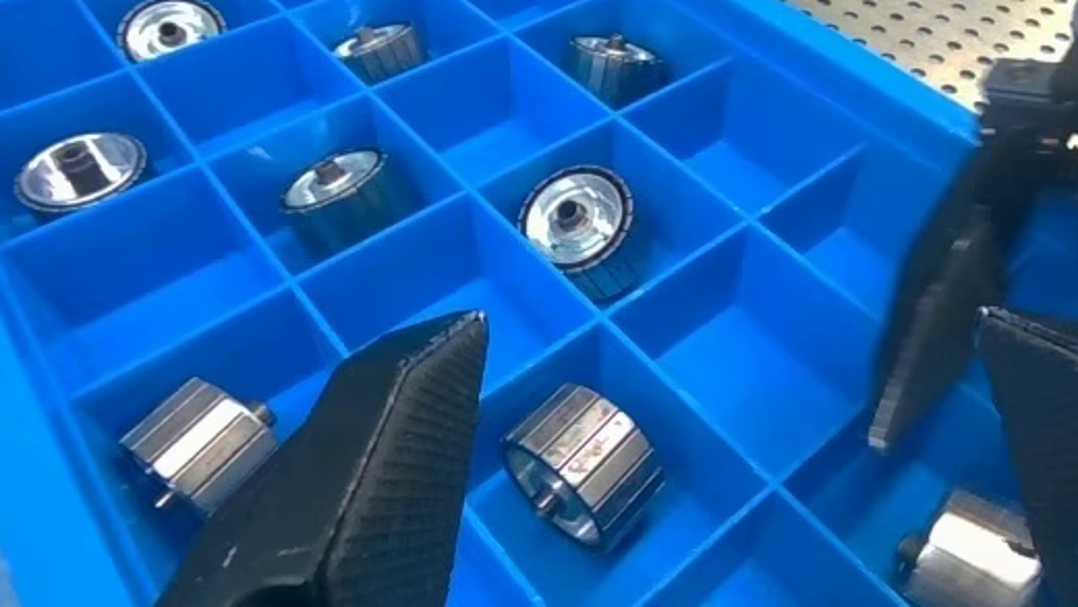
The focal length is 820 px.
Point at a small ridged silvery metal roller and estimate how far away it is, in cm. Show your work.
Pixel: (581, 460)
Endpoints: (533, 415), (637, 519)
Apparent span = sqrt((637 - 533)^2 + (519 - 415)^2) = 147 px
True span ≈ 3.5 cm
Distance from the camera = focal length * true span / apparent span = 820 * 3.5 / 147 = 19.5 cm
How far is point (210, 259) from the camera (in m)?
0.238
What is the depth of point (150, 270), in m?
0.227
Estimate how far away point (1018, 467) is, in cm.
9.2
